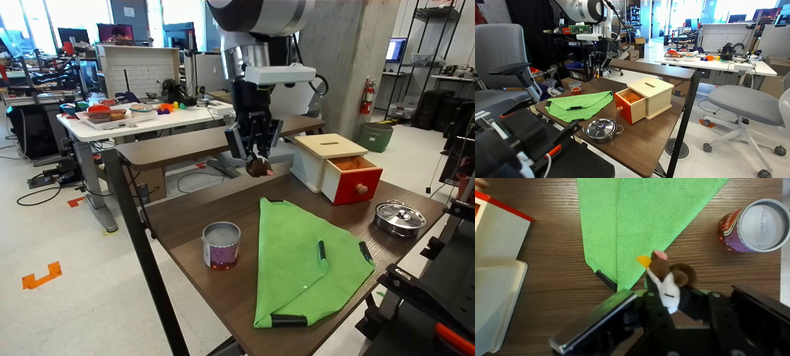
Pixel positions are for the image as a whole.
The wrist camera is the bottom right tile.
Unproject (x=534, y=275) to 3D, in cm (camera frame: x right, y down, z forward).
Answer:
(-15.8, 1.2, 28.9)

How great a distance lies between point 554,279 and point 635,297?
21.0 cm

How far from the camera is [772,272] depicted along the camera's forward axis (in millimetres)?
288

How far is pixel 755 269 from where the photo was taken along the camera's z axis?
28.8 cm

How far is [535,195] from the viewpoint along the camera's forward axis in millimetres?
280

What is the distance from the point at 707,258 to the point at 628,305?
21.2 centimetres

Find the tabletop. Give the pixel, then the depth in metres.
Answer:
[556,252], 0.286 metres

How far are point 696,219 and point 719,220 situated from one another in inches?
1.42

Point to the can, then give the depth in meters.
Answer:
[755,226], 0.240 meters

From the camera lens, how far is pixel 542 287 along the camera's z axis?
290 mm

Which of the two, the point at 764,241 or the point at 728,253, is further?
the point at 728,253

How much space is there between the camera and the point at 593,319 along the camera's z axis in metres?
0.098

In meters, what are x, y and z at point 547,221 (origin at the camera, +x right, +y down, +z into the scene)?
(-0.134, -0.071, 0.283)

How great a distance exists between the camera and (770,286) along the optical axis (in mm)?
290

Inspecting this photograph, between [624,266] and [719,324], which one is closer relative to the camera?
[719,324]

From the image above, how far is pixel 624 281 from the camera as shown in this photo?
0.928 feet

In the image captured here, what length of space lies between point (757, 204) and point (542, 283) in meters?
0.328

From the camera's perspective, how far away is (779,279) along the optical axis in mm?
289

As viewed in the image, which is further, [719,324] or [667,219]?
[667,219]
